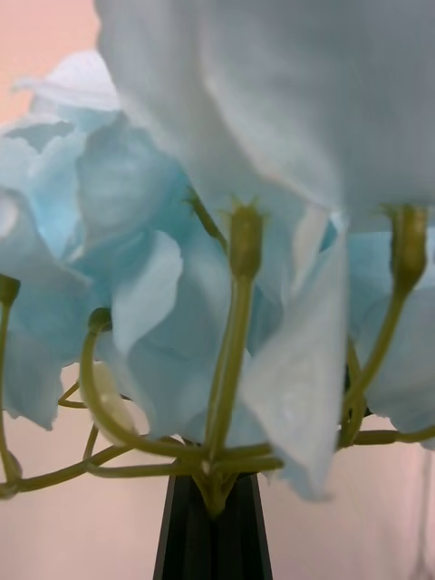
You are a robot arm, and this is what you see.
What's the distance to the surface at (149,520) from the camera position?
Answer:
20.4 cm
What's the distance to the surface at (78,542) from the camera position?
Answer:
19.4 cm
What's the distance to the surface at (372,546) from the camera position?
Answer:
22.9 cm
What's the distance to the surface at (343,470) from the camera position?
Answer:
23.5 cm
What's the distance to the surface at (394,537) from the camera position?
Answer:
23.3 cm
What's the distance to the surface at (61,3) from the camera position?
Answer:
25.5 cm
depth from camera for the surface at (85,548)
Answer:
19.4 cm
